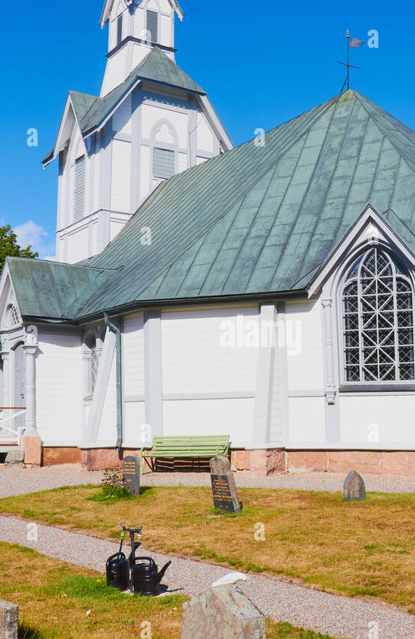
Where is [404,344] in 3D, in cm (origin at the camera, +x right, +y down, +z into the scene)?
(527, 66, 1917)

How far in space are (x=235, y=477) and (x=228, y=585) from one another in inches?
619

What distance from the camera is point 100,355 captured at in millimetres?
25798

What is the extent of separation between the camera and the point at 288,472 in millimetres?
20012

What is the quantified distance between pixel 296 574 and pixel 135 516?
5427 mm

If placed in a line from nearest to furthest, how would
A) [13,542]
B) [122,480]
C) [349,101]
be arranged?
[13,542] < [122,480] < [349,101]

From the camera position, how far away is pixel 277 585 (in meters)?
9.41

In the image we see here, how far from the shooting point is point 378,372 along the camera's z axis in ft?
63.8

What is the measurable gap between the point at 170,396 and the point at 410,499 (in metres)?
9.18

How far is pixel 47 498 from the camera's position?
1727 cm

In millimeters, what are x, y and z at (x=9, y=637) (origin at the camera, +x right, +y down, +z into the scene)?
(-1797, 2880, 6572)

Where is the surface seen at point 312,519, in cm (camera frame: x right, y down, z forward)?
(194, 371, 1322)

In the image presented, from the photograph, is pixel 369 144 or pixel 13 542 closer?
pixel 13 542

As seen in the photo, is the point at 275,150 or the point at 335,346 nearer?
the point at 335,346

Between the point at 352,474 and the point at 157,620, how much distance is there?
776cm

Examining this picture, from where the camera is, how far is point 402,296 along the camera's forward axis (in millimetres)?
19279

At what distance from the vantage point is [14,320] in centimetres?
2817

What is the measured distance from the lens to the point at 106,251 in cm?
3086

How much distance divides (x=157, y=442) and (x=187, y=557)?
10547 millimetres

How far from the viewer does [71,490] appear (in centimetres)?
1826

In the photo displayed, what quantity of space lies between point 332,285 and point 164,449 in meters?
6.83

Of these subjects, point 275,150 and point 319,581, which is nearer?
point 319,581

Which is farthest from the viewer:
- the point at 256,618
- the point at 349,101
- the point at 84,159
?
the point at 84,159
